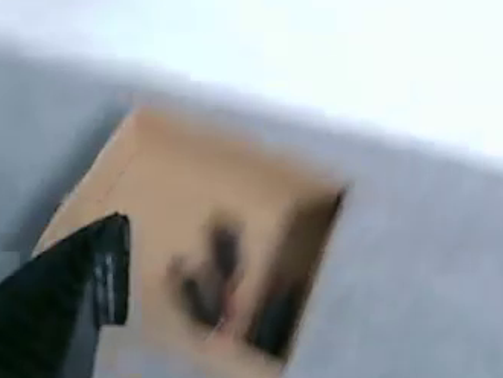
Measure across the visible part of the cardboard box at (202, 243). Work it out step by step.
Actual span ≈ 16.1 cm
Endpoints: (78, 184), (308, 293)
Apparent span = √((308 - 78)² + (293 - 184)²) = 255 px
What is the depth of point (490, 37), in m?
0.48
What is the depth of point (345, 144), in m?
0.55
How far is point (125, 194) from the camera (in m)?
0.48
